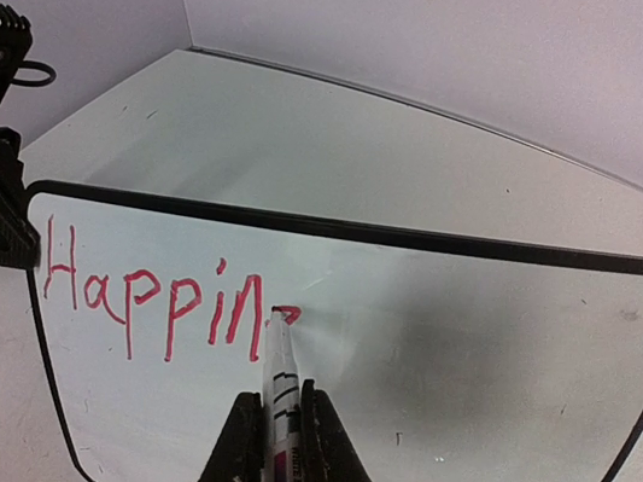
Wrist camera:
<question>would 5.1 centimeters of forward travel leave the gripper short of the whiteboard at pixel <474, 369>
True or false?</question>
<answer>False.</answer>
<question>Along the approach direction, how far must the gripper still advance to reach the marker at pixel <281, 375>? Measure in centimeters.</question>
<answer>1.1 centimeters.</answer>
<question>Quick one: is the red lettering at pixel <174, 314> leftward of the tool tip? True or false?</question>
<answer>True.</answer>
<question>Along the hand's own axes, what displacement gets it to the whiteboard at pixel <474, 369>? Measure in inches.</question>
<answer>Right 2.6 inches / down 0.8 inches / forward 1.0 inches.</answer>
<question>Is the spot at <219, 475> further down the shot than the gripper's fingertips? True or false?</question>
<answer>True.</answer>
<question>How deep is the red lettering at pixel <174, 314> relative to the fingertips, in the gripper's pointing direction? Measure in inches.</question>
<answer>2.4 inches.</answer>
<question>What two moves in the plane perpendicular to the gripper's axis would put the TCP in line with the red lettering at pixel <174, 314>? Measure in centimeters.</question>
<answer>Left 4.5 centimeters / down 2.5 centimeters.</answer>
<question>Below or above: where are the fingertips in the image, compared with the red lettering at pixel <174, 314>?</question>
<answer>Below.</answer>
